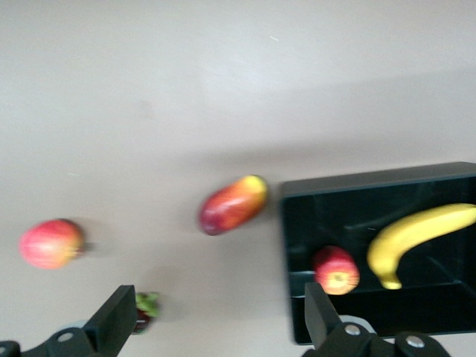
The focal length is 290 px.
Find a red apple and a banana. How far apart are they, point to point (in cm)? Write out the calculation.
Red apple: at (336, 269), depth ~ 44.4 cm
Banana: at (424, 226), depth ~ 43.7 cm
Gap in the image plane ~ 14.9 cm
Depth gap = 44.4 - 43.7 = 0.7 cm
Total distance = sqrt(gap in the image plane**2 + depth gap**2) = sqrt(14.9**2 + 0.7**2) = 14.9 cm
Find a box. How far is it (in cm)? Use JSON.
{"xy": [341, 211], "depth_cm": 48.3}
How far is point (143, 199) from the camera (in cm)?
48.9
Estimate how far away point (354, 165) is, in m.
0.46
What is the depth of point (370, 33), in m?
0.41
